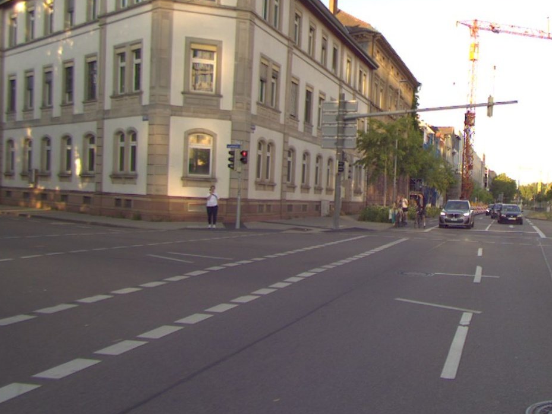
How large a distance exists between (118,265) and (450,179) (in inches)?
2550

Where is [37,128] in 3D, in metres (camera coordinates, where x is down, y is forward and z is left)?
(-4.32, 36.31, 13.31)

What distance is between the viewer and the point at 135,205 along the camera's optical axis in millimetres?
27883

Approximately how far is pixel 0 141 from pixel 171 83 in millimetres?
18501

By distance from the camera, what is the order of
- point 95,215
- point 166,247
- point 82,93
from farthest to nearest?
point 82,93 > point 95,215 > point 166,247

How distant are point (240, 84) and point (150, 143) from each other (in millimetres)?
4646

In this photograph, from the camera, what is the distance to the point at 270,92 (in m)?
30.3

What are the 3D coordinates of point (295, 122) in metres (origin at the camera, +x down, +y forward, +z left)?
(-4.57, 33.32, -1.14)

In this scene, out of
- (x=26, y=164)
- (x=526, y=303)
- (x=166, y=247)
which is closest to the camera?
(x=526, y=303)

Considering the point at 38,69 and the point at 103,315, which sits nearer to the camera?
the point at 103,315

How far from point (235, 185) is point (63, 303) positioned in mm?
19251

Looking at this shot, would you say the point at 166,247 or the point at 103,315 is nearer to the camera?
the point at 103,315

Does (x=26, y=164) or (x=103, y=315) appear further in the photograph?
(x=26, y=164)

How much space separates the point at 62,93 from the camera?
34.1m

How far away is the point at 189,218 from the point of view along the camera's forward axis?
2701 cm

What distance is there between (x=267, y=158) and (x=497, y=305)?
2250cm

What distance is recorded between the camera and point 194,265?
11.9m

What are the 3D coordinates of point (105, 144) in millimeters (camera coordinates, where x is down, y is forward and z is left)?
(-2913, 30106, 8016)

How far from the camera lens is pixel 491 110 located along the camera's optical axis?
24081 mm

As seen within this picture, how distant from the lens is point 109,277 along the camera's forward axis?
1019cm

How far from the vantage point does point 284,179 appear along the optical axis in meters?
31.7

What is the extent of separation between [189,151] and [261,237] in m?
8.69

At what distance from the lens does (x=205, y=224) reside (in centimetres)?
2592
